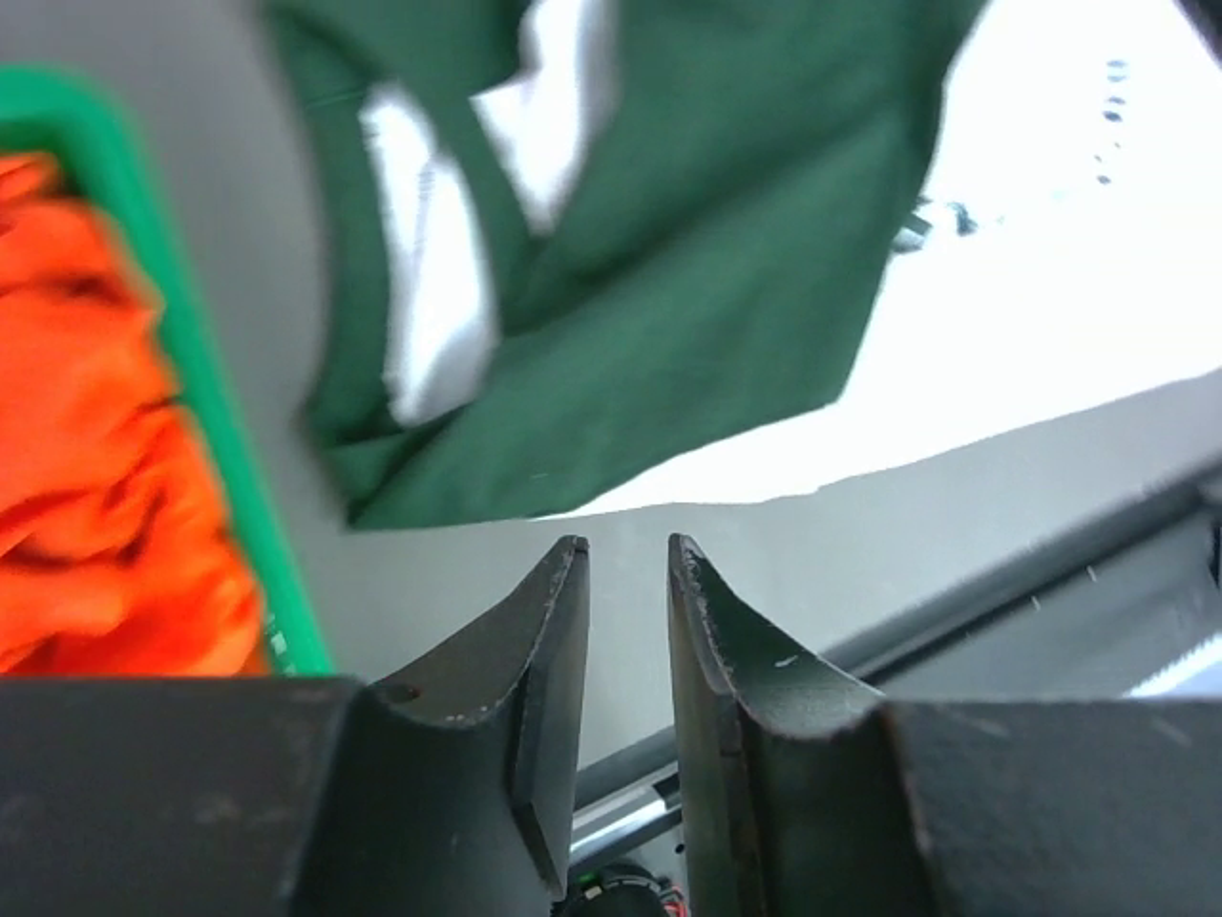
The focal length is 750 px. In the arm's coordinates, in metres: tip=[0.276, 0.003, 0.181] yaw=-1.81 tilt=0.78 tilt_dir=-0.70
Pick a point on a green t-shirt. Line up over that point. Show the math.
Green t-shirt: pixel (690, 310)
Where the gripper would land: (477, 446)
Offset right in the image ≈ 0.086 m
Offset up in the image ≈ 0.050 m
Image right, in the arm's axes = (cos(yaw), sin(yaw)) = (cos(-1.81), sin(-1.81)) = (-0.237, -0.972)
Image up, in the arm's axes = (-sin(yaw), cos(yaw)) = (0.972, -0.237)
Move = offset right × image right + offset up × image up = 0.086 × (-0.237, -0.972) + 0.050 × (0.972, -0.237) = (0.028, -0.095) m
Target = tip + move = (0.276, 0.003) + (0.028, -0.095) = (0.304, -0.092) m
Distance to move = √(0.028² + (-0.095)²) = 0.099 m
Lined up to begin with (within 0.02 m)? 0.099 ≥ 0.02, so no
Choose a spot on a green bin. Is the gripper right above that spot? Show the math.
Green bin: pixel (52, 113)
Where the gripper would land: (477, 446)
Offset right in the image ≈ -0.109 m
Offset up in the image ≈ 0.096 m
Image right, in the arm's axes = (cos(yaw), sin(yaw)) = (cos(-1.81), sin(-1.81)) = (-0.237, -0.972)
Image up, in the arm's axes = (-sin(yaw), cos(yaw)) = (0.972, -0.237)
Move = offset right × image right + offset up × image up = -0.109 × (-0.237, -0.972) + 0.096 × (0.972, -0.237) = (0.119, 0.083) m
Target = tip + move = (0.276, 0.003) + (0.119, 0.083) = (0.395, 0.086) m
Distance to move = √(0.119² + 0.083²) = 0.145 m
Lined up (within 0.02 m)? 0.145 ≥ 0.02, so no
